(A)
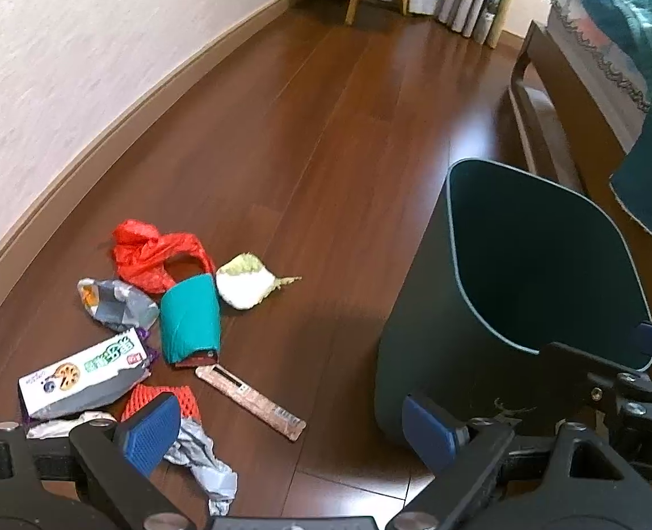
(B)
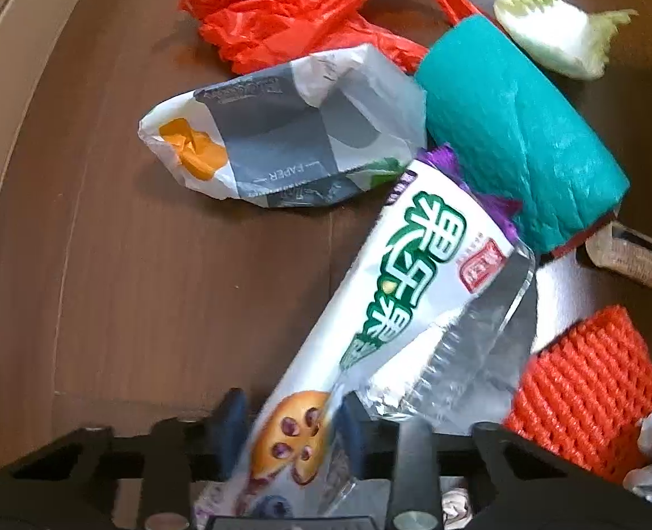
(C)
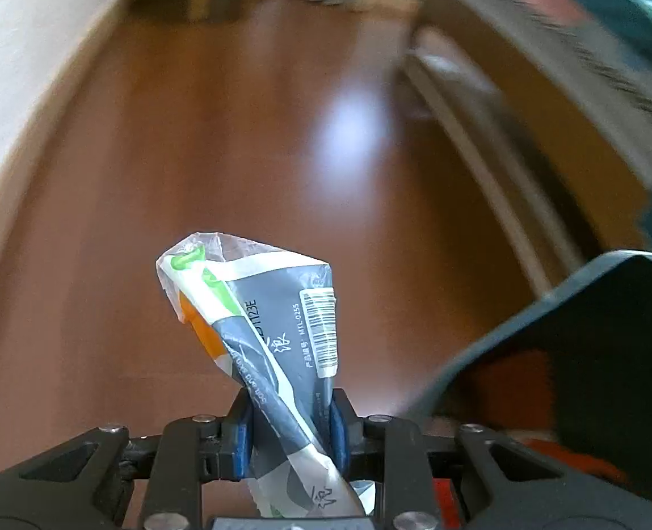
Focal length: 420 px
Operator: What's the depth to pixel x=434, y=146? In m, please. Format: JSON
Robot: {"answer_m": 0.789}
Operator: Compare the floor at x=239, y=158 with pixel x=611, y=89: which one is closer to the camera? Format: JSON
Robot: {"answer": "pixel x=611, y=89"}
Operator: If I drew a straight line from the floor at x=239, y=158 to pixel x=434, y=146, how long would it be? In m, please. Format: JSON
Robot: {"answer_m": 0.375}
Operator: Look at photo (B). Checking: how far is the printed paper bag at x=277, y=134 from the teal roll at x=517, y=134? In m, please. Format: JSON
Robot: {"answer_m": 0.106}
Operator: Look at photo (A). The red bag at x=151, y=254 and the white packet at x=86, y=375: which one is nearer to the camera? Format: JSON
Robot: {"answer": "white packet"}
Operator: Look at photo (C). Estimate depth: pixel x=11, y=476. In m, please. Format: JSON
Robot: {"answer_m": 0.055}
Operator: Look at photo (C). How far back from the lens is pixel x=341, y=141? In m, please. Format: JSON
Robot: {"answer_m": 0.737}
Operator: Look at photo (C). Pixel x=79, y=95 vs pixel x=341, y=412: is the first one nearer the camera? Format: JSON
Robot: {"answer": false}
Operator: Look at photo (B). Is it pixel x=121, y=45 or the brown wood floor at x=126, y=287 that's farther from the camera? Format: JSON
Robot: {"answer": "pixel x=121, y=45"}
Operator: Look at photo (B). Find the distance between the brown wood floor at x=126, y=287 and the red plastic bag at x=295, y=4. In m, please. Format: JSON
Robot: {"answer_m": 0.170}
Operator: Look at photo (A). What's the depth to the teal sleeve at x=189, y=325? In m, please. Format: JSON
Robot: {"answer_m": 0.530}
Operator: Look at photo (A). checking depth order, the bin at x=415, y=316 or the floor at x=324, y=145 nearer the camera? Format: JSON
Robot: {"answer": "bin"}
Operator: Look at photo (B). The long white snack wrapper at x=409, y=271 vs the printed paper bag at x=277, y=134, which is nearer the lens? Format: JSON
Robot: {"answer": "long white snack wrapper"}
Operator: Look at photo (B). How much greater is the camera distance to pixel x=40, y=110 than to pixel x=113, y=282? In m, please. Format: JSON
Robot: {"answer_m": 0.035}
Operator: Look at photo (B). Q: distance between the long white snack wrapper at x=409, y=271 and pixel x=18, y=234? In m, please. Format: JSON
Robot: {"answer_m": 0.220}
